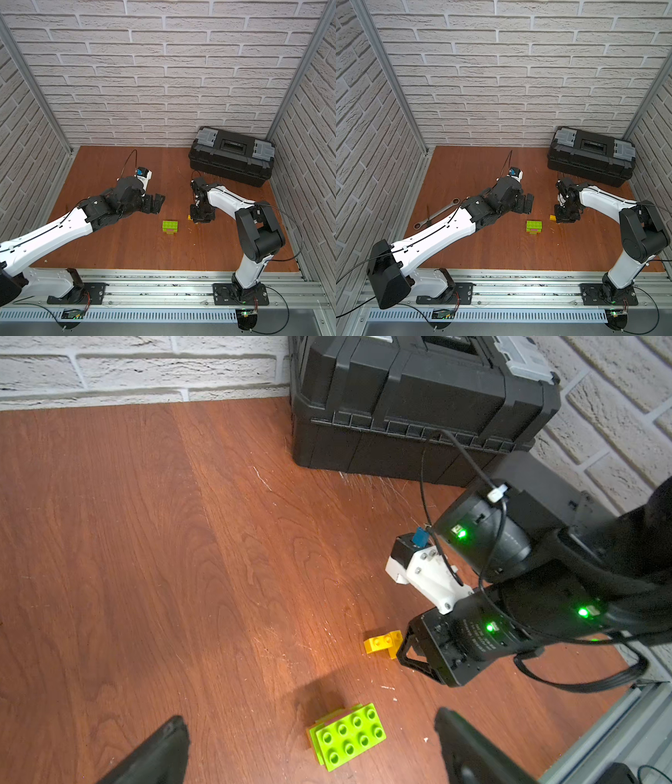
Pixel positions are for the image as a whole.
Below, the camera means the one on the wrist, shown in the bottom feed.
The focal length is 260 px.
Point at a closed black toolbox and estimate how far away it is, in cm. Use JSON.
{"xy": [412, 396], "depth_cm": 36.3}
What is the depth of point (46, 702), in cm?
26.3
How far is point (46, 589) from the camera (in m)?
0.302
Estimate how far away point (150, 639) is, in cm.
30.5
